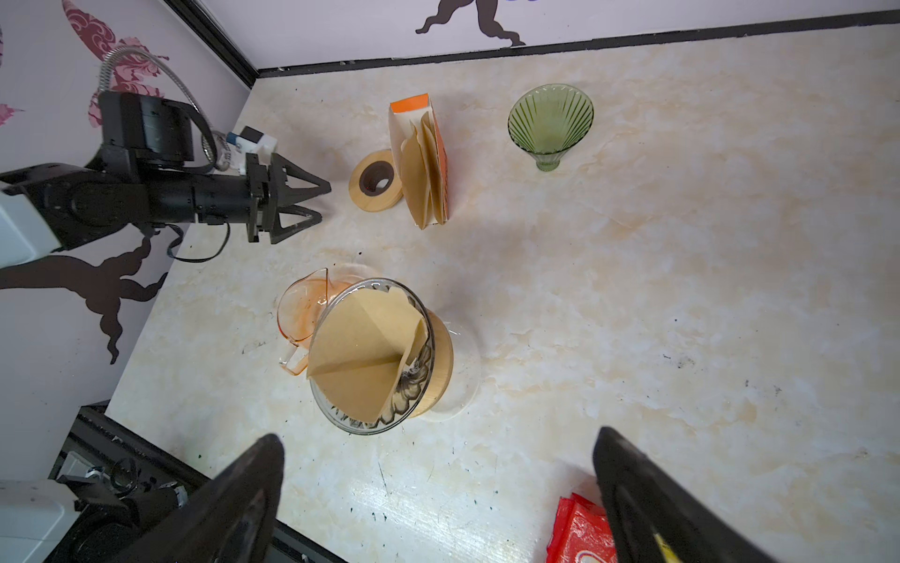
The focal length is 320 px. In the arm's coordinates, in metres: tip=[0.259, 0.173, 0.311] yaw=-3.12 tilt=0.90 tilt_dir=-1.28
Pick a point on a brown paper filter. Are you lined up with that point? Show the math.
Brown paper filter: pixel (373, 329)
Spot straight below the gripper: (517, 417)
Offset right in the picture ≈ -0.107 m
Offset up in the picture ≈ 0.071 m
Picture right, in the arm's axes = (cos(yaw), sin(yaw)) = (cos(-3.12), sin(-3.12)) = (-1.000, -0.022)
Picture up, in the arm's axes = (-sin(yaw), cos(yaw)) = (0.022, -1.000)
Move = offset right × picture right + offset up × picture up = -0.107 × (-1.000, -0.022) + 0.071 × (0.022, -1.000) = (0.109, -0.069) m
New position = tip + move = (0.259, 0.173) + (0.109, -0.069) = (0.368, 0.104) m
Distance to move = √(0.109² + (-0.069)²) = 0.129 m
Lined up (within 0.02 m)? 0.129 ≥ 0.02, so no
